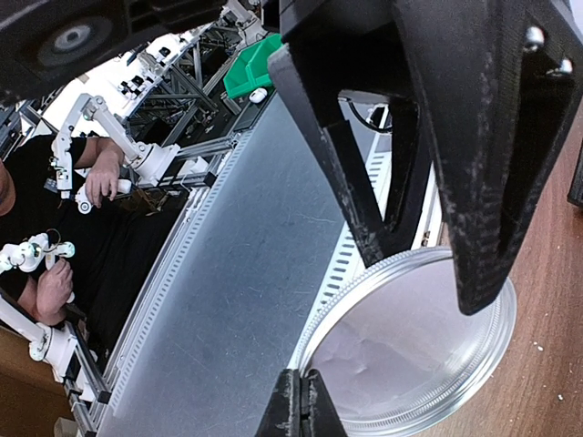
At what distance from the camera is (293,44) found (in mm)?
94

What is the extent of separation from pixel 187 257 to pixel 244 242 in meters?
0.159

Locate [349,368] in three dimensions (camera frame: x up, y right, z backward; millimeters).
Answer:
(-53, 18, -97)

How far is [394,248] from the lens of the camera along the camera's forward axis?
0.359ft

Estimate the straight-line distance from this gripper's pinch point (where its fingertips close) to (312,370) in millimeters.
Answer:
10

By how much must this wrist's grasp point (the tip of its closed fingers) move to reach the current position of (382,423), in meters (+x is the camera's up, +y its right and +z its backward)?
(-0.032, 0.034, -0.014)

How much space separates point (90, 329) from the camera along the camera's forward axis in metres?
0.719

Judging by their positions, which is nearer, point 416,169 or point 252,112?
point 416,169

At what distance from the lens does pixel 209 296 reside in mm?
484

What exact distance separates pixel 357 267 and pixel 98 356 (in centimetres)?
68.8

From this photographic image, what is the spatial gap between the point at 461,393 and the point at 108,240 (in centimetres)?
101.8

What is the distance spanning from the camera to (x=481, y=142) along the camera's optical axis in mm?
46

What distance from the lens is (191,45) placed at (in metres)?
3.121

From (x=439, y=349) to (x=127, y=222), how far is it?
1031 millimetres

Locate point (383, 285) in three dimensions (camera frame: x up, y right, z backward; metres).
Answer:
(-0.019, 0.024, -0.082)

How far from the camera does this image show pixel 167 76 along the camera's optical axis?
304.8 cm

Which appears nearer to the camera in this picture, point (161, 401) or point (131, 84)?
point (161, 401)

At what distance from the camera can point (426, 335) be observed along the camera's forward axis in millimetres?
101

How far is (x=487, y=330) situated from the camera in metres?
0.099

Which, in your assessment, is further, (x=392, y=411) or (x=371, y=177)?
(x=371, y=177)

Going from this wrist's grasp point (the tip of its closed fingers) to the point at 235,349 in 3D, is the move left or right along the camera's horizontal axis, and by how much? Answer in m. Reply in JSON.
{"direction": "left", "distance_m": 0.085}

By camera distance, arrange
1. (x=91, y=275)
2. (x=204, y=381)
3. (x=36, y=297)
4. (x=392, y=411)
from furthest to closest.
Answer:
(x=91, y=275) → (x=36, y=297) → (x=204, y=381) → (x=392, y=411)

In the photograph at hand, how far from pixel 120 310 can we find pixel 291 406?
74.9cm

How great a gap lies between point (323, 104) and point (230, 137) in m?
0.694

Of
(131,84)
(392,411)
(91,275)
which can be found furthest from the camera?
(131,84)

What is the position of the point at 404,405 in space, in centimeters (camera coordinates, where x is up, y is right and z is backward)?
(-7.9, 4.6, -10.8)

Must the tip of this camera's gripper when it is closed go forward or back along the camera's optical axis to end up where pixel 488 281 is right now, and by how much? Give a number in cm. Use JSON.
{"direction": "back", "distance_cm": 2.5}
